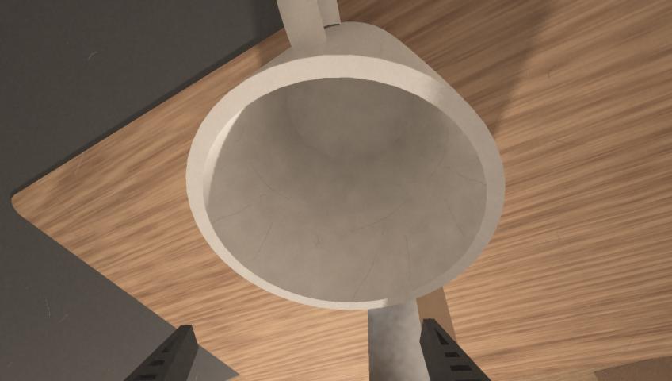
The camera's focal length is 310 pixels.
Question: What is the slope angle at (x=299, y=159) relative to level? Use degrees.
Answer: 86 deg

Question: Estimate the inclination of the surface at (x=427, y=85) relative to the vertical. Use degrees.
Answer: 90 deg

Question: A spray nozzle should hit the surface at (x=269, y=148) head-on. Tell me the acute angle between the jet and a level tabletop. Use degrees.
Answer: 3 deg

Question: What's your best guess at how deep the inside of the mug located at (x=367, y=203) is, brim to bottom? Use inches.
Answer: 4.0in

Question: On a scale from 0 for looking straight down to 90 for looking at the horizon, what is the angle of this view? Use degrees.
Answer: 36 deg

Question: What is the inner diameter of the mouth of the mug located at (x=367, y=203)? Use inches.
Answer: 3.3in

